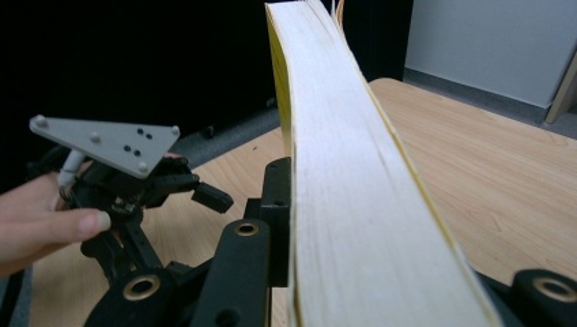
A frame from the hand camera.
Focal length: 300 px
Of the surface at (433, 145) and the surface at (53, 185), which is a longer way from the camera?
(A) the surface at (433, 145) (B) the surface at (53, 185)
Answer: (A)
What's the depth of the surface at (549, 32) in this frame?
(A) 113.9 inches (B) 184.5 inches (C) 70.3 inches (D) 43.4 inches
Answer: (D)
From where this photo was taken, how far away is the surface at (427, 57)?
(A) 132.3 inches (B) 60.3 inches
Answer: (B)
